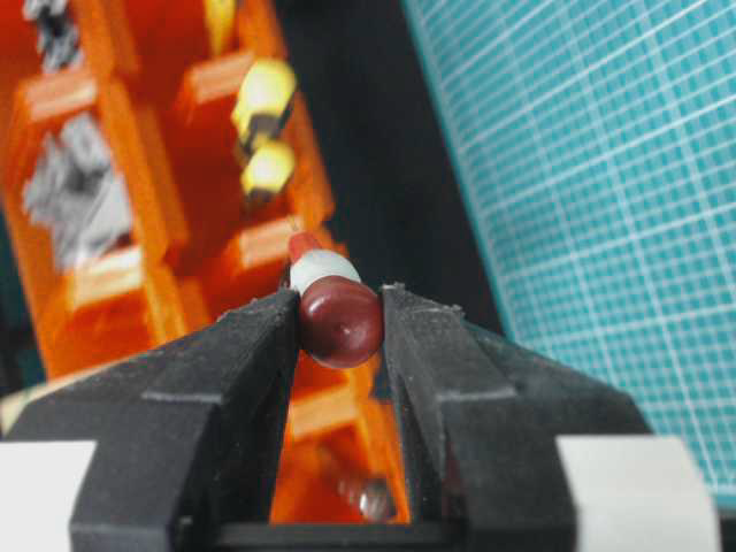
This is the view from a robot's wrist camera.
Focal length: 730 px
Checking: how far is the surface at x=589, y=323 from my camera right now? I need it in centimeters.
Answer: 47.8 centimeters
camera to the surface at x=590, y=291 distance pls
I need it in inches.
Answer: 18.5 inches
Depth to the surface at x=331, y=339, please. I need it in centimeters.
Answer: 14.8 centimeters
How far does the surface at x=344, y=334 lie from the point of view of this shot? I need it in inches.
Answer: 5.8 inches
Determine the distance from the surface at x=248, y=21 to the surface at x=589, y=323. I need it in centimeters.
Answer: 29.4 centimeters
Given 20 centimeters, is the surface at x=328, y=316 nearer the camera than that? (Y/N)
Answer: Y
